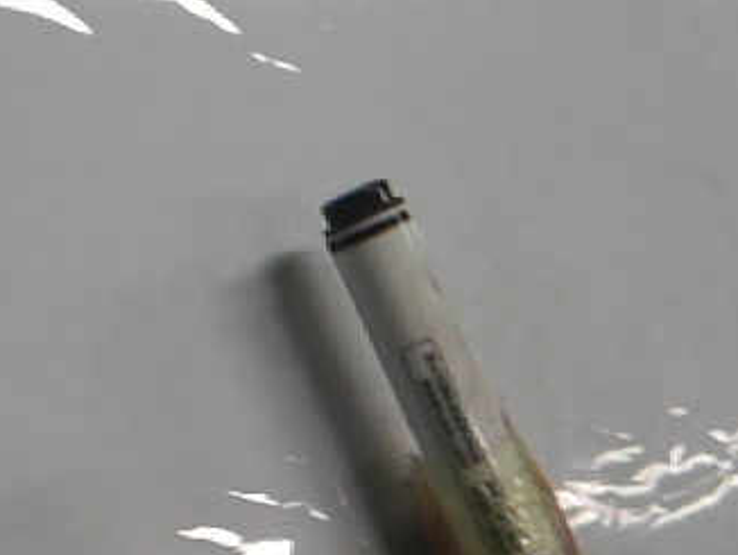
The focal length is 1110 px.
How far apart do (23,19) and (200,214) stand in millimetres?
46

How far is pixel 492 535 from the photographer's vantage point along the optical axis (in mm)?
194

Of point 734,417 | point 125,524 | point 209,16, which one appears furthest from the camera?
point 734,417

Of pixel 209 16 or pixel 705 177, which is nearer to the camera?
pixel 209 16

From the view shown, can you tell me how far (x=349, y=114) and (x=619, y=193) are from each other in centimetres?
6.5

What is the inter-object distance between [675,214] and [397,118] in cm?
7.0

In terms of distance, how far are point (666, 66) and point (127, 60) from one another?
12.6 cm

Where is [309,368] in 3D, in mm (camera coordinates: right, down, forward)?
(-11, 17, 208)

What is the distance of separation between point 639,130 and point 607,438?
0.068 metres

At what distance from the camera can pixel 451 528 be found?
20.1 cm

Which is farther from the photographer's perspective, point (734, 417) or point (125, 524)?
point (734, 417)

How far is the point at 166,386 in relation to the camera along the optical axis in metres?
0.194

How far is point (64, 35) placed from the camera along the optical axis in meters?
0.196

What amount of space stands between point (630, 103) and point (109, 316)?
12.8cm

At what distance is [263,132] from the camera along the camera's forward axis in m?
0.212

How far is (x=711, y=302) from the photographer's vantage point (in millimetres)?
257

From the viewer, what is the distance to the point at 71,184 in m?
0.192

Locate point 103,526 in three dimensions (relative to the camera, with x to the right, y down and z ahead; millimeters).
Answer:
(-45, 42, 185)

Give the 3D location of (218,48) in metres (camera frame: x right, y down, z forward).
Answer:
(-0.028, -0.043, 0.210)

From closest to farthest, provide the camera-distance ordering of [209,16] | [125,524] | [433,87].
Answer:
[125,524]
[209,16]
[433,87]

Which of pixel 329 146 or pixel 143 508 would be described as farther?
pixel 329 146

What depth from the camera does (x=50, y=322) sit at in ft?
0.612

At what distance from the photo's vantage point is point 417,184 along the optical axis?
0.227 meters
